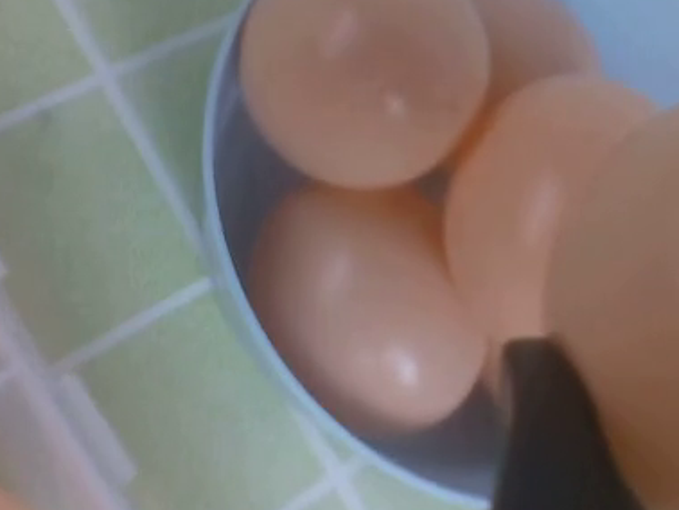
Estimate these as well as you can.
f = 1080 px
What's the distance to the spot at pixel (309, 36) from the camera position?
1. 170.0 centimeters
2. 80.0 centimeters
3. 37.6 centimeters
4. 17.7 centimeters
4.

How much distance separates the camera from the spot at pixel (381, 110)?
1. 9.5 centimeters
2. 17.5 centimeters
2.

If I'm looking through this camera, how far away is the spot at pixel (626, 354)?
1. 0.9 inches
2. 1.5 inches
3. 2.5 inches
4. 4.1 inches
4.

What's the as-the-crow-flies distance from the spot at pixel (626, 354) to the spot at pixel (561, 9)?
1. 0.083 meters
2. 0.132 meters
2.

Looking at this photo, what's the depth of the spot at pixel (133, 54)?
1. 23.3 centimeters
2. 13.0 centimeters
1.

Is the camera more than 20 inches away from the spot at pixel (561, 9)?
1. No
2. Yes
1.

